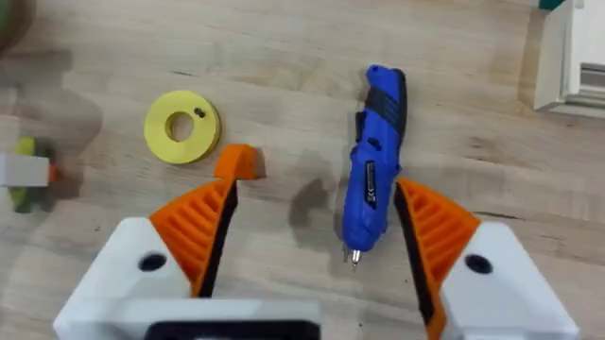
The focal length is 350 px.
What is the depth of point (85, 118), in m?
0.44
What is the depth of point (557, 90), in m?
0.35
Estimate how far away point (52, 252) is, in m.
0.43
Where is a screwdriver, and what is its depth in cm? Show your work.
Pixel: (377, 156)
Edges: (364, 251), (386, 67)
Apparent size = √((386 − 364)² + (251 − 67)²) = 185 px
True size ≈ 20.0 cm
Distance = focal length × true size / apparent size = 350 × 20.0 / 185 = 37.8 cm
